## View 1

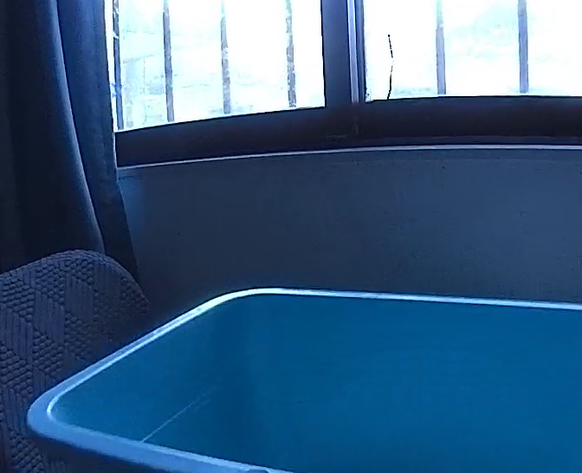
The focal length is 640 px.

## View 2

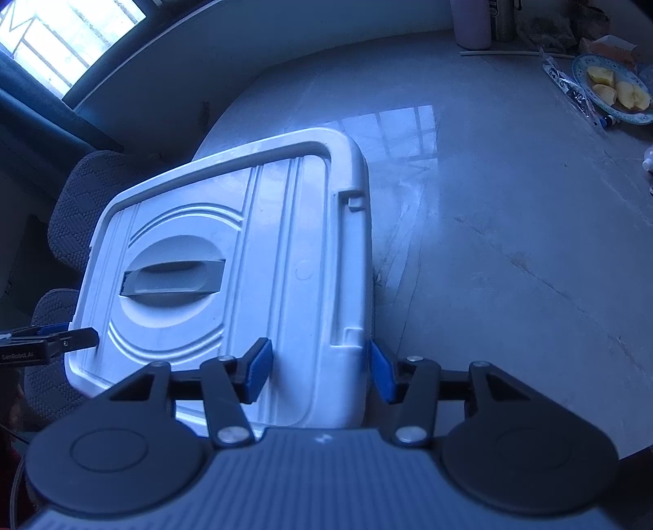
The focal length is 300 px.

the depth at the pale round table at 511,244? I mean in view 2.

About 30.1 cm

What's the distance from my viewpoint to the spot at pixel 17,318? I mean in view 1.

About 84.7 cm

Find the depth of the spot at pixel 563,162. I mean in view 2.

About 30.7 cm

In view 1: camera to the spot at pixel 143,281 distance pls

About 120.9 cm

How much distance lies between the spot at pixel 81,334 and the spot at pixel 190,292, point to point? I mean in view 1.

About 27.5 cm

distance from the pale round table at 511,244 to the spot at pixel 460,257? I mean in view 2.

About 6.5 cm

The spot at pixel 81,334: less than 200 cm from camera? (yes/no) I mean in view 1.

Yes

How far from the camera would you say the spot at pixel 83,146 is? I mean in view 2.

About 68.2 cm

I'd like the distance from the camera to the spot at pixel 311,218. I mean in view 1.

About 103.6 cm

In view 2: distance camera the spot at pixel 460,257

About 31.8 cm

